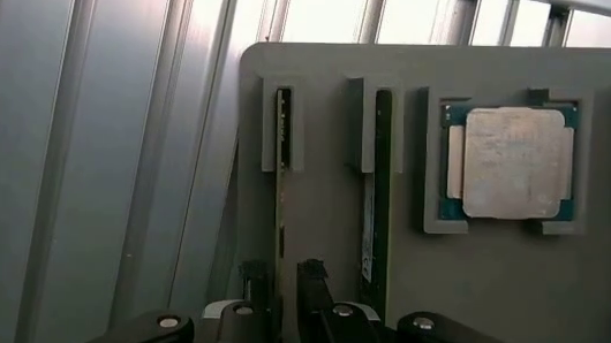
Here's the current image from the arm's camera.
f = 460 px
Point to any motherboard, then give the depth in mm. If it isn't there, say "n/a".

n/a

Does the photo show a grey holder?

Yes

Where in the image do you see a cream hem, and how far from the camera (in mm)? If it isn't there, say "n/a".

n/a

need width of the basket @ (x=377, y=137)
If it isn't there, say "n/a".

n/a

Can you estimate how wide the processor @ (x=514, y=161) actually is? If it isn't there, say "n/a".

49 millimetres

